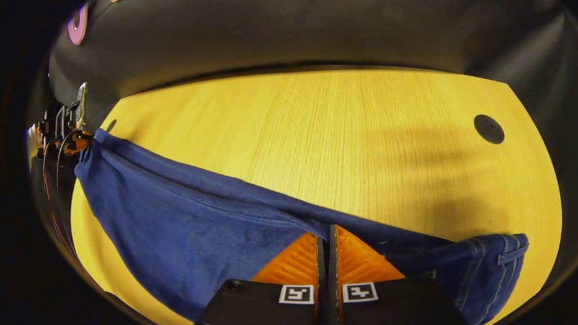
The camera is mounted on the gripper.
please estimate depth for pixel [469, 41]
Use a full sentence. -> The z-distance from the camera to pixel [469, 41] is 15.8 cm.
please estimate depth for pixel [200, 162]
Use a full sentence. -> The z-distance from the camera to pixel [200, 162] is 24.8 cm.
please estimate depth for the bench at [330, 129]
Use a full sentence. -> The z-distance from the camera to the bench at [330, 129] is 22.8 cm.
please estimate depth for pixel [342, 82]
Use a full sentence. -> The z-distance from the camera to pixel [342, 82] is 26.6 cm.
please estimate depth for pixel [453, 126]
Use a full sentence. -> The z-distance from the camera to pixel [453, 126] is 18.7 cm.
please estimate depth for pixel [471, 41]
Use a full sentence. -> The z-distance from the camera to pixel [471, 41] is 15.6 cm.
